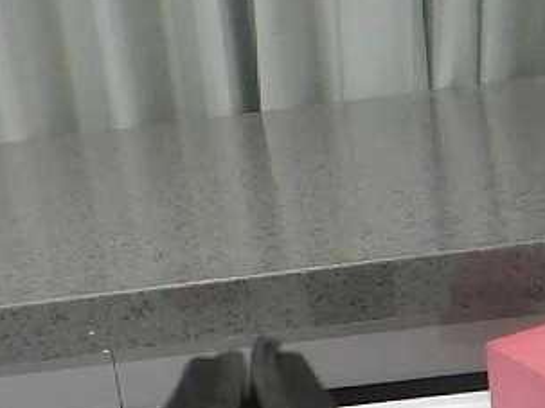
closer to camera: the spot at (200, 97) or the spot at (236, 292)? The spot at (236, 292)
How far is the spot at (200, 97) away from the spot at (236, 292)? 68.8 centimeters
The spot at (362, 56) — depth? 116.5 centimeters
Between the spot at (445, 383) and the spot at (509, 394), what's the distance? 8.8 centimeters
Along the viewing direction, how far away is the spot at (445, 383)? 57.4 centimeters
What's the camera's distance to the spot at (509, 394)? 48.9 centimeters
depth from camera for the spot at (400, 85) 117.0 centimeters
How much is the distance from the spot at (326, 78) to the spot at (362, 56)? 6.3 centimeters
